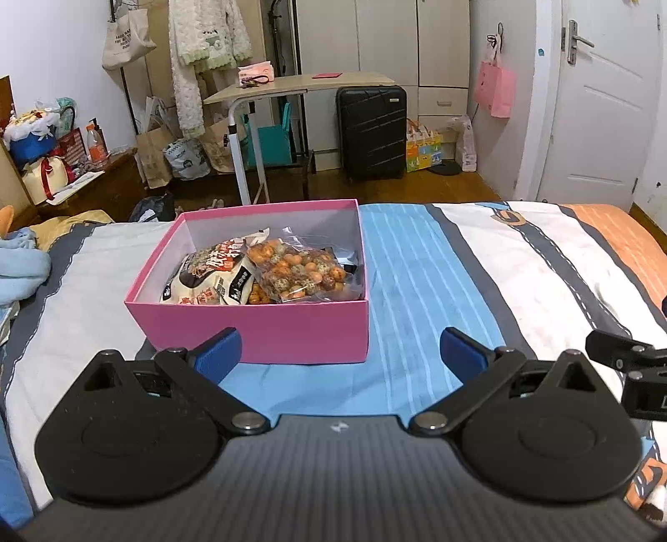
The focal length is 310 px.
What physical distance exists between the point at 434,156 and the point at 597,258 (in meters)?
1.488

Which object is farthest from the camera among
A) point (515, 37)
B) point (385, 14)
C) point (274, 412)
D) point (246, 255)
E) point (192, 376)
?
point (385, 14)

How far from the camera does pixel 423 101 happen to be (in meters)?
1.658

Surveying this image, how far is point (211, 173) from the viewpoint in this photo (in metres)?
1.562

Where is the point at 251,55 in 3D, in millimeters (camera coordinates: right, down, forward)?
(-459, -1076, 1365)

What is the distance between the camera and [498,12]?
3.499 feet

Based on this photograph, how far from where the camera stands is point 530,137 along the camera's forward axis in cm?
117.7

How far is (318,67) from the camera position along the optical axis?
4.766ft

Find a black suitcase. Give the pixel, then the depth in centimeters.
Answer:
[371, 129], 151.1 centimeters

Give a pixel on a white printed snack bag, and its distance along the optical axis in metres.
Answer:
(209, 279), 0.349 metres

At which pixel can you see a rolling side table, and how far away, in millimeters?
[300, 84], 877 millimeters

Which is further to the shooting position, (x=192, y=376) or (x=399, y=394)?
(x=399, y=394)

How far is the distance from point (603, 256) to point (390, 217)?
0.459m

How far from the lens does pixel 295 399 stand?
1.065 feet

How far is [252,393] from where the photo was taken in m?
0.330

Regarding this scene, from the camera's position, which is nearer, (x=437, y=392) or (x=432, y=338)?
(x=437, y=392)

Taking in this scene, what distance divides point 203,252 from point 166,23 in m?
1.544

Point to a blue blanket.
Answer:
(21, 263)

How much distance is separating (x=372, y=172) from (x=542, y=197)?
3.113 feet

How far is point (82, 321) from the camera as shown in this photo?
0.417 metres

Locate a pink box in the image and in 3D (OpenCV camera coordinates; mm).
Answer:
(259, 329), at (-83, 77, 319)

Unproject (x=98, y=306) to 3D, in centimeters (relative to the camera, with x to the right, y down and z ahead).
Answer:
(-44.2, 9.0, 44.6)
